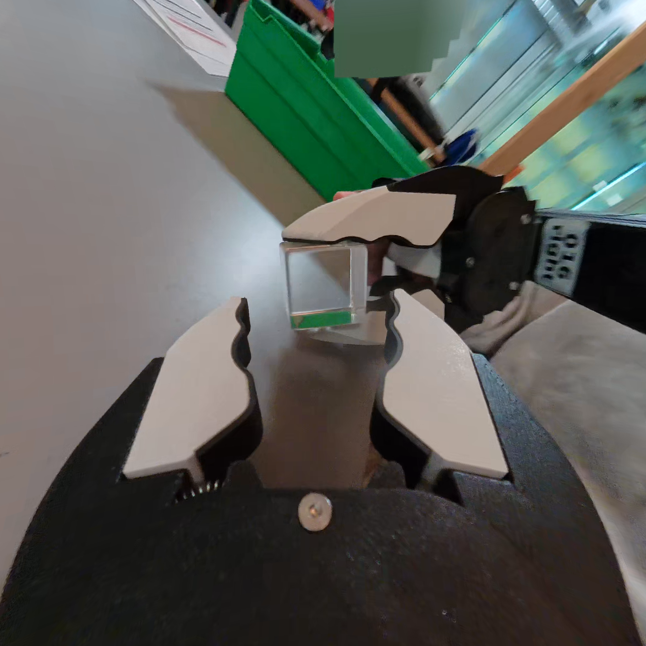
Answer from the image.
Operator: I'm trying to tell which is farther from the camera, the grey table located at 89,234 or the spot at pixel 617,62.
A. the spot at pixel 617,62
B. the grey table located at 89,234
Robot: A
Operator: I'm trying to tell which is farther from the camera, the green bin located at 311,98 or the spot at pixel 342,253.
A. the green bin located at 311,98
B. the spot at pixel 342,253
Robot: A
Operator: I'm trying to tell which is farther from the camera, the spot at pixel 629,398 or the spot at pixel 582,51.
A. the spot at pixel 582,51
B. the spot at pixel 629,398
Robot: A
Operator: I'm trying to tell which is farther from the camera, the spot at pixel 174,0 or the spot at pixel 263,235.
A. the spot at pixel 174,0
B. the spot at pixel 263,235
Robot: A
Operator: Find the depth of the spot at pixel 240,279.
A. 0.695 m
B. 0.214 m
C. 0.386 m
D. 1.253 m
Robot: B
